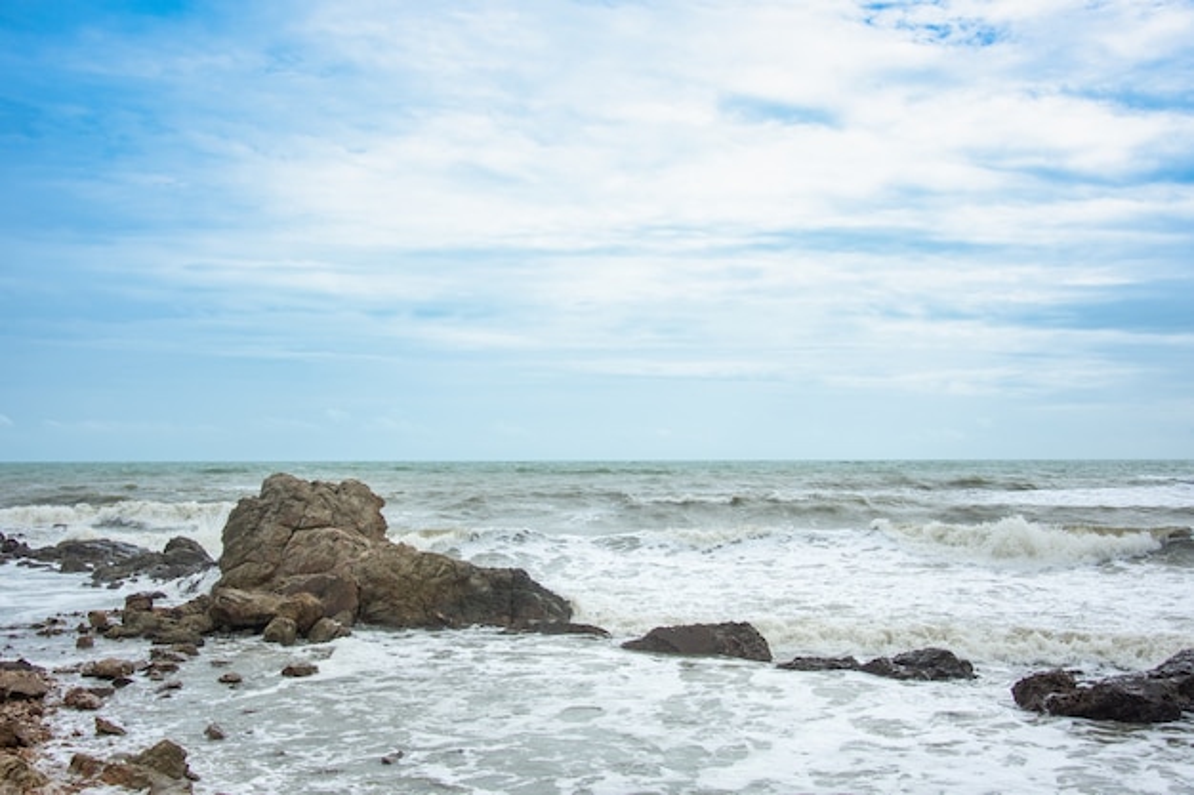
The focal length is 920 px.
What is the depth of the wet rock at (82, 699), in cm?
881.2
